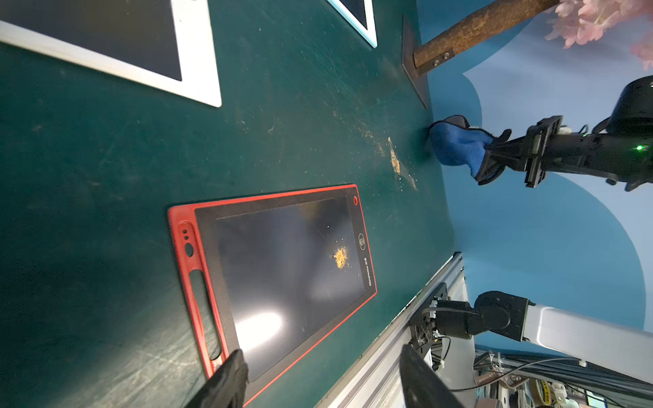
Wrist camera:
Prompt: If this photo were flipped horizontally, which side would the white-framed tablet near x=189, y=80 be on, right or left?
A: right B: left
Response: A

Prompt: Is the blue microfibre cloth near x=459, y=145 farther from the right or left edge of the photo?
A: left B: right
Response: A

